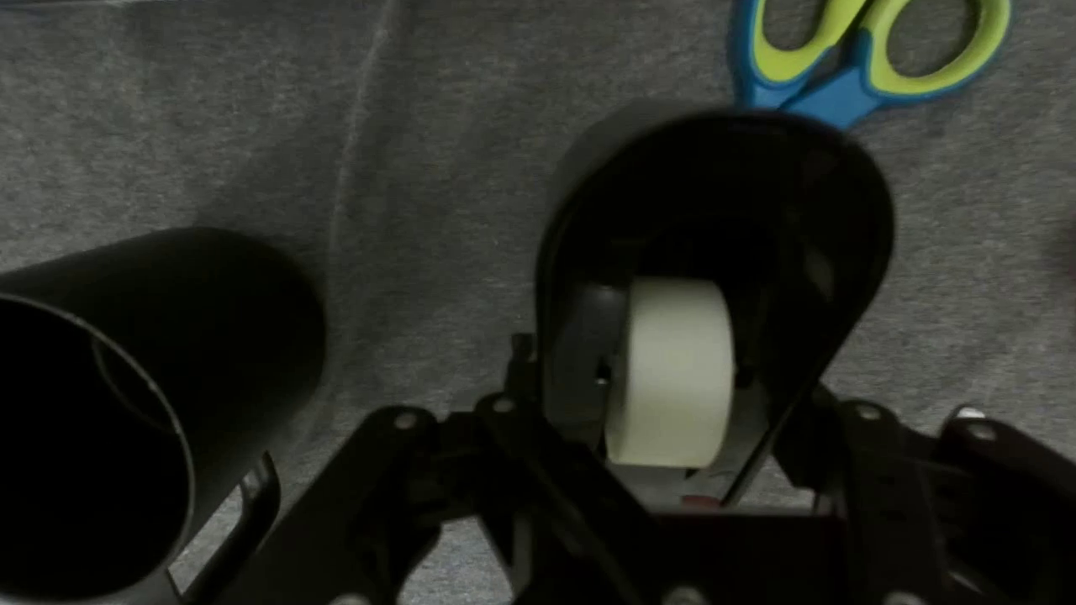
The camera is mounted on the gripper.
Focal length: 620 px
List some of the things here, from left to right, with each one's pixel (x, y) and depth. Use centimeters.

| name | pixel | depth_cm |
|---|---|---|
| black mug | [83, 522] | 18.0 |
| white tape roll | [671, 393] | 11.7 |
| blue and green scissors | [769, 76] | 20.0 |

